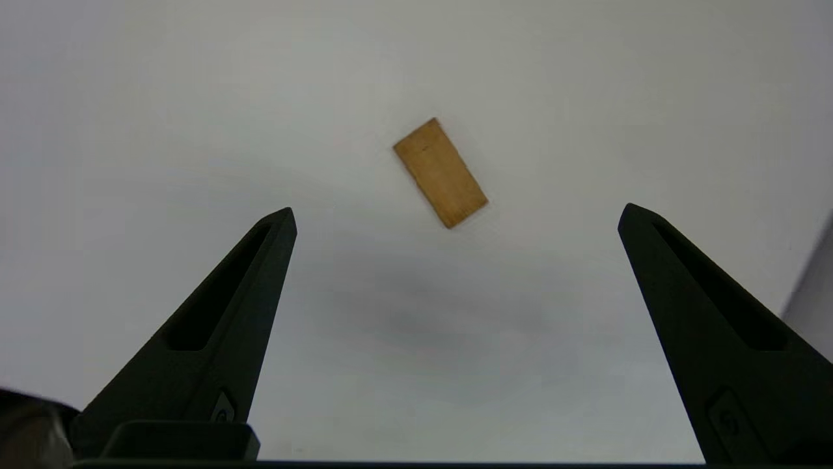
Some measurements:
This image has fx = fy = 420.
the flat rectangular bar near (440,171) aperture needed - 1.3 in
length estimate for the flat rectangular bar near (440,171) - 2.6 in
